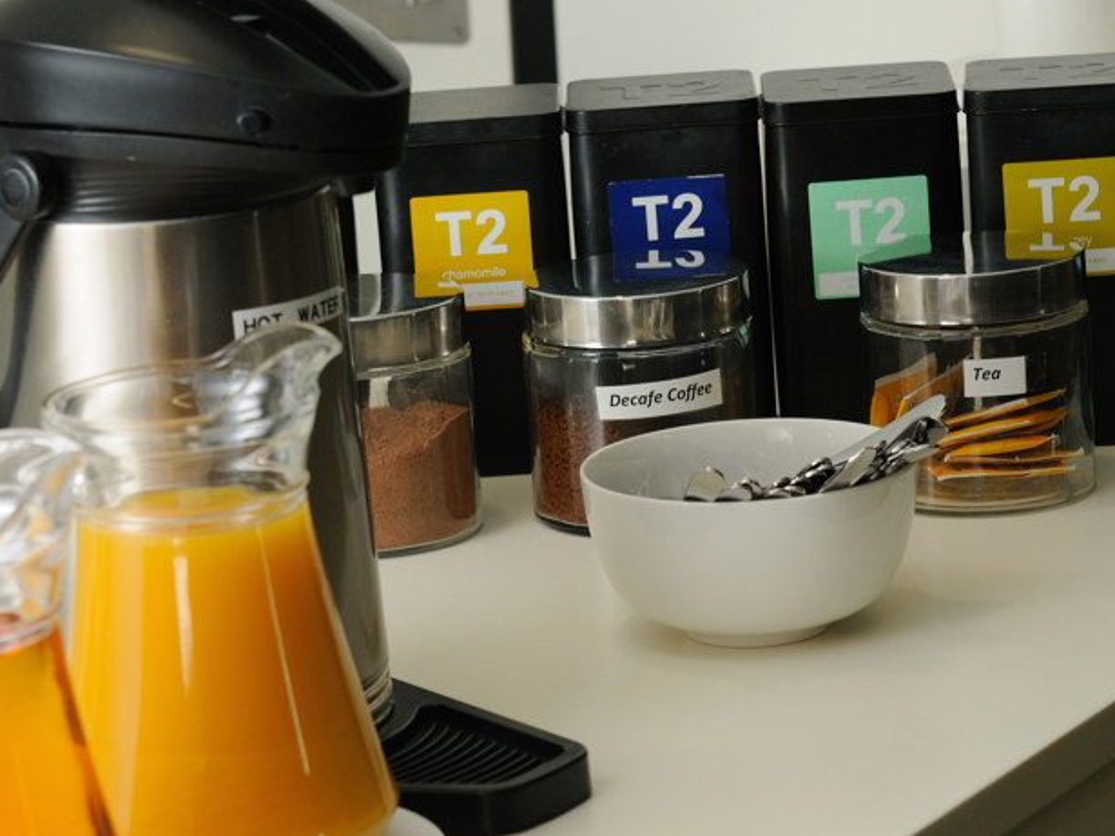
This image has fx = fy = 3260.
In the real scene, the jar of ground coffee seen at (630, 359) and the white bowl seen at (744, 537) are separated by twenty centimetres, point to point.
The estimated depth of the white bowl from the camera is one hundred thirty-eight centimetres.
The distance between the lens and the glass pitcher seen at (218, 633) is one hundred fourteen centimetres.
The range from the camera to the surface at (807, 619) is one hundred forty centimetres.
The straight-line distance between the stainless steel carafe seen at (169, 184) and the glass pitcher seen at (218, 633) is twenty-two centimetres.
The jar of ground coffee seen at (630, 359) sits one hundred fifty-five centimetres from the camera.
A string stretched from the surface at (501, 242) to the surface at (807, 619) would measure thirty-seven centimetres.
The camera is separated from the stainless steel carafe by one hundred twenty-eight centimetres.
